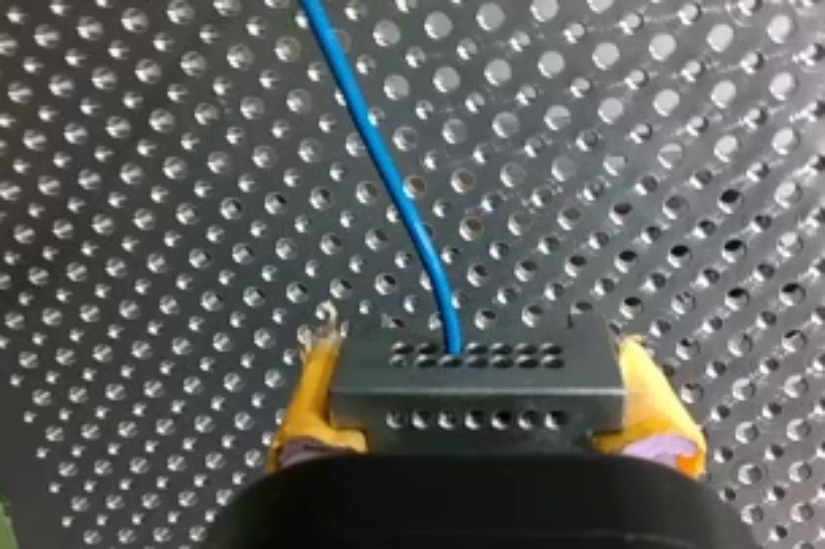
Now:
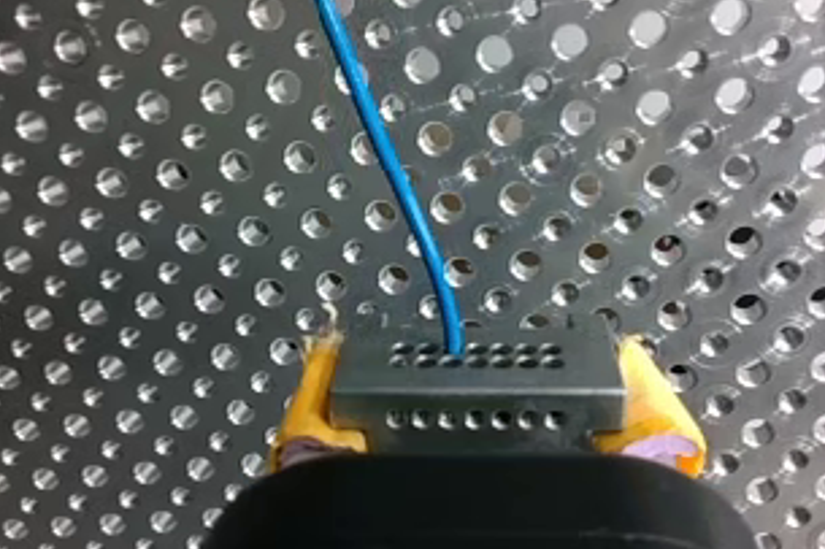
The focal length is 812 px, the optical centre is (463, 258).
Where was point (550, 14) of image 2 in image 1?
[543, 98]
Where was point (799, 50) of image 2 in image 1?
[714, 124]
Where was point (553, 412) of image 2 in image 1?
moved
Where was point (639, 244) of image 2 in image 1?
[606, 256]
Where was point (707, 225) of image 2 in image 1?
[654, 243]
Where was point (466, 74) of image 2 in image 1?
[485, 137]
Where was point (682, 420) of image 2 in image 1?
on the gripper
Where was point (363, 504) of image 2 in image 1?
on the gripper
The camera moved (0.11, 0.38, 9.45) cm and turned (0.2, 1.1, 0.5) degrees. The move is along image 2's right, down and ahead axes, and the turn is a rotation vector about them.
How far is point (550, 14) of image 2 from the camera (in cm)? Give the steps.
In image 1: (543, 98)
Lens distortion: small
Corrected for the turn = (543, 98) rotated by (-0.2, -1.1, -0.5) degrees = (526, 101)
Parallax in y = 101 − 14 = 87 px
Pixels from centre = 101 − 258 = -157 px
Depth = (focal length × move down − pixels from centre × move ahead) / parallax = (812 × 0.38 − (-157) × 9.45) / 87 = (308.56 − (-1483.65)) / 87 = 1792.21 / 87 = 20.6 cm
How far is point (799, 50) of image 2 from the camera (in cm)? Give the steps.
In image 1: (714, 124)
Lens distortion: small
Corrected for the turn = (714, 124) rotated by (-0.2, -1.1, -0.5) degrees = (696, 126)
Parallax in x = 696 − 799 = -103 px
Pixels from centre = 696 − 463 = 233 px
Depth = (focal length × move right − pixels from centre × move ahead) / parallax = (812 × 0.11 − 233 × 9.45) / (-103) = (89.32 − 2201.85) / (-103) = -2112.53 / (-103) = 20.5 cm
